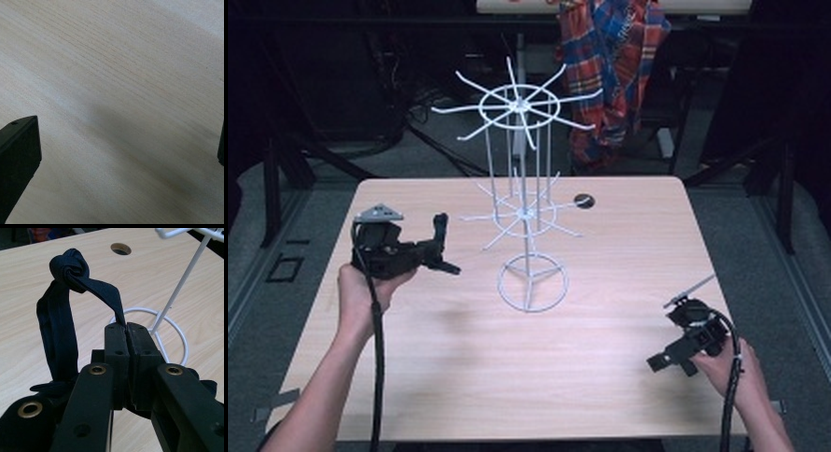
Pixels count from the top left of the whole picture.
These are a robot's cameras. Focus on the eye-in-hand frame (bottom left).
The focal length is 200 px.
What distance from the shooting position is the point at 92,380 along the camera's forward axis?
7.1 centimetres

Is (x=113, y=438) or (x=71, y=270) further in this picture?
(x=113, y=438)

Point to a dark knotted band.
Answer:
[63, 317]

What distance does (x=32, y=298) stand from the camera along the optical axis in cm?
33.9

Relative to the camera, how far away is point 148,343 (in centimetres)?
9.5

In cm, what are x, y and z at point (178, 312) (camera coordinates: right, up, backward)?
(12.8, 5.3, -39.1)

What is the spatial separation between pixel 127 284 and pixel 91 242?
0.498ft

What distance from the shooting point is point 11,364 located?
26.9 centimetres

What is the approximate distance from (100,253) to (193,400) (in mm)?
445

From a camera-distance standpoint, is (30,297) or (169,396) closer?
(169,396)

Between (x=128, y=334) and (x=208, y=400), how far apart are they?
5.8 centimetres

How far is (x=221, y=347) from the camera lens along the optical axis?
361 mm

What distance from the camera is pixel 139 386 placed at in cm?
8.6

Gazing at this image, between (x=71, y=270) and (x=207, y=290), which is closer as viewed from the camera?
(x=71, y=270)

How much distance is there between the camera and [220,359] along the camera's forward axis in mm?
346

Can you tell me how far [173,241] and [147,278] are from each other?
198 mm

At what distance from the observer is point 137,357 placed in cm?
8.5

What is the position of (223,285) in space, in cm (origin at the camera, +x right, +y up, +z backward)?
(26.1, 12.8, -47.3)
